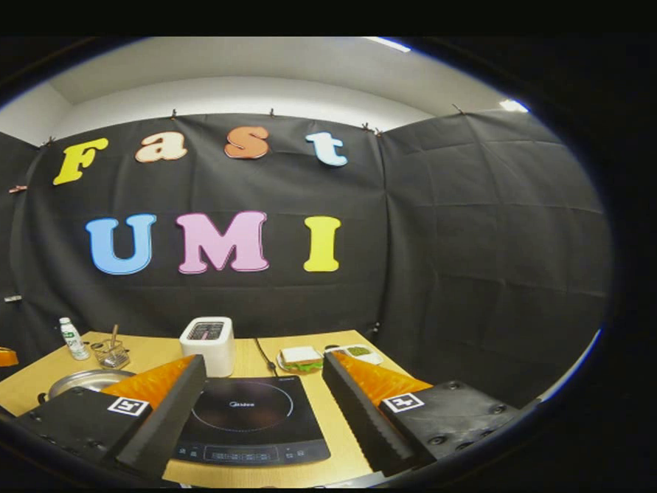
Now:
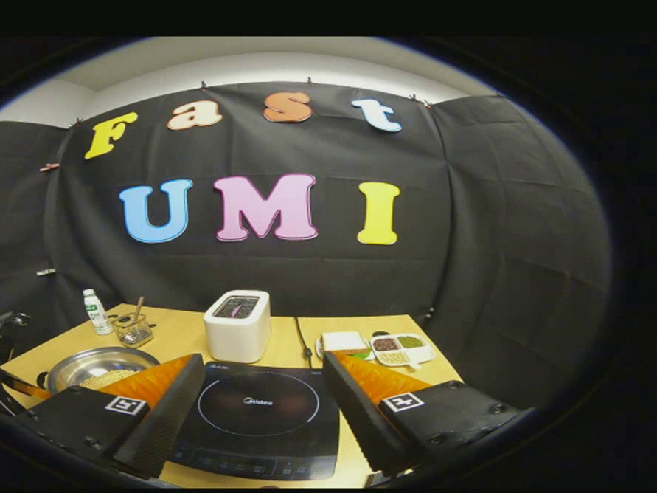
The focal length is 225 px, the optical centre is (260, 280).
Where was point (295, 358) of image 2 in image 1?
[262, 370]
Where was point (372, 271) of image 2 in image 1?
[319, 295]
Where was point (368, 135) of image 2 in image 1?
[316, 170]
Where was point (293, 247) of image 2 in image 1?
[247, 278]
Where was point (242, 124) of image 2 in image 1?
[204, 159]
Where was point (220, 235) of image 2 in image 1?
[182, 268]
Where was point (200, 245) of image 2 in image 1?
[162, 277]
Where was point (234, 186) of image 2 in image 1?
[195, 222]
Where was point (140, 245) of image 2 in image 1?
[106, 276]
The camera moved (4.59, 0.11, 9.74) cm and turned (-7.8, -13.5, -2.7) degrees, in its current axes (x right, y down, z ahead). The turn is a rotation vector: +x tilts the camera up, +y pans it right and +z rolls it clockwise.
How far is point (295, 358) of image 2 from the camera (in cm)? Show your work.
Same point in image 1: (262, 370)
Lens distortion: too large to triangulate
Estimated depth ≈ 51.4 cm
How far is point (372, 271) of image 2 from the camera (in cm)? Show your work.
Same point in image 1: (319, 295)
Lens distortion: too large to triangulate
Estimated depth ≈ 79.1 cm
